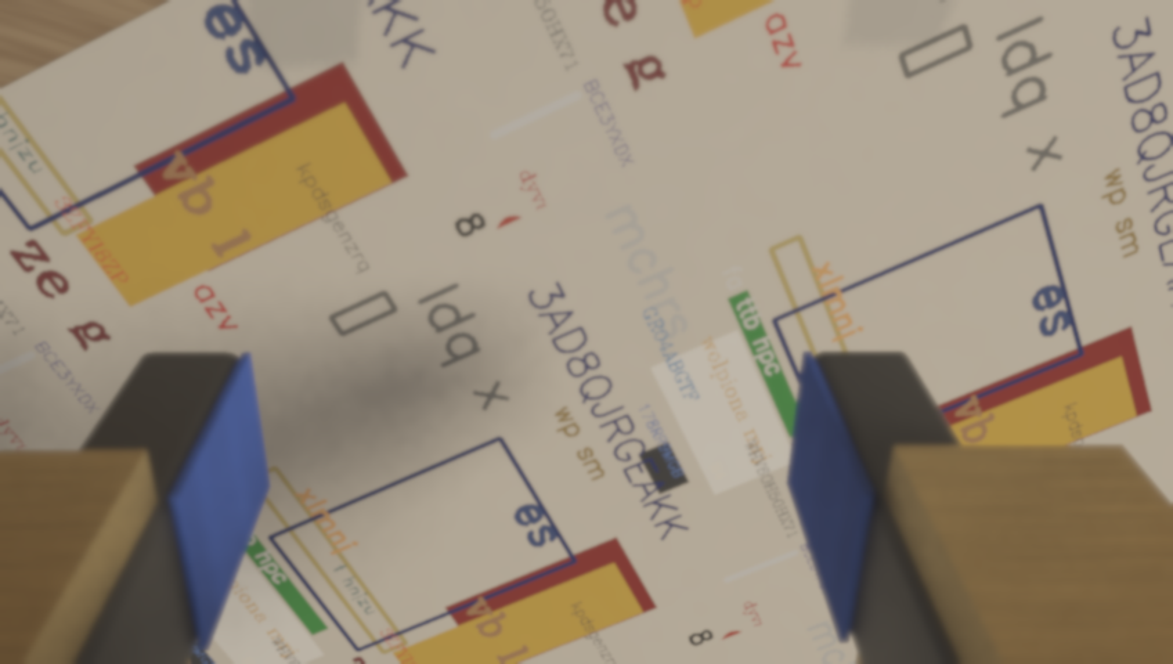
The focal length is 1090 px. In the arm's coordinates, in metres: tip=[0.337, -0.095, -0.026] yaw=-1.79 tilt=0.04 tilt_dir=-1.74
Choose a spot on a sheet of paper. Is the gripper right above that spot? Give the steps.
Sheet of paper: at (584, 287)
Going straight down, the gripper lands at: (523, 272)
Gap right in the picture ≈ 0.010 m
Gap up in the picture ≈ -0.003 m
Picture right, in the arm's axes = (cos(yaw), sin(yaw)) = (cos(-1.79), sin(-1.79)) = (-0.217, -0.976)
Picture up, in the arm's axes = (-sin(yaw), cos(yaw)) = (0.976, -0.217)
Move = gap right · picture right + gap up · picture up = 0.010 · (-0.217, -0.976) + (-0.003) · (0.976, -0.217) = (-0.005, -0.009) m
New position = tip + move = (0.337, -0.095) + (-0.005, -0.009) = (0.332, -0.104) m
Distance to move = √((-0.005)² + (-0.009)²) = 0.010 m
Lined up (within 0.02 m)? 0.010 < 0.02, so yes
